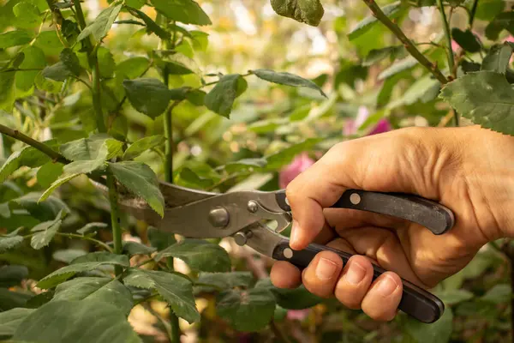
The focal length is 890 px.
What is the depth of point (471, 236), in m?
0.542
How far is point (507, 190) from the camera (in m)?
0.522
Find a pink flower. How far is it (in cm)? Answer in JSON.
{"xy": [361, 119], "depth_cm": 83.3}
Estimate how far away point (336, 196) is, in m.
0.550
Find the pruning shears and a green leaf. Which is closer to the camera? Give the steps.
Pruning shears: at (277, 207), depth ≈ 56.2 cm
Green leaf: at (82, 267), depth ≈ 46.6 cm
Compare the depths: 46.6 < 56.2
Answer: green leaf
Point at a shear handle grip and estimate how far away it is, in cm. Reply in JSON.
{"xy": [392, 207], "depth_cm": 52.8}
